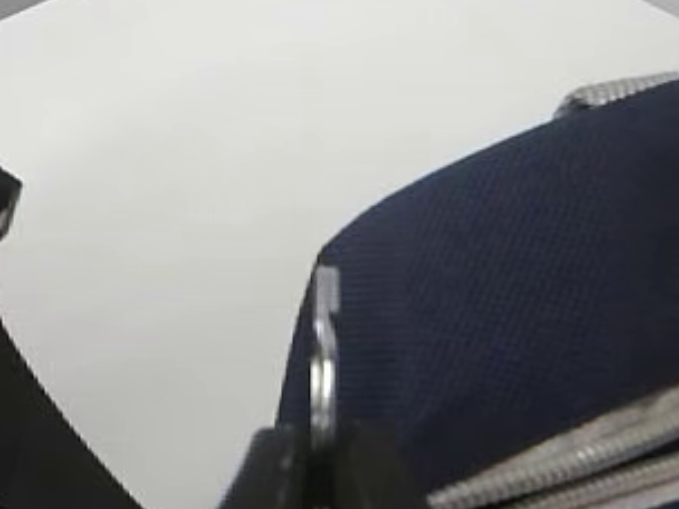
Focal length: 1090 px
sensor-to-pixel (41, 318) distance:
552 mm
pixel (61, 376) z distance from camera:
521 mm
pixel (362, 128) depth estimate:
622 mm
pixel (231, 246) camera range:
568 mm
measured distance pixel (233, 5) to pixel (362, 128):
179 mm
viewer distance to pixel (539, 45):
651 mm
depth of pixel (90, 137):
660 mm
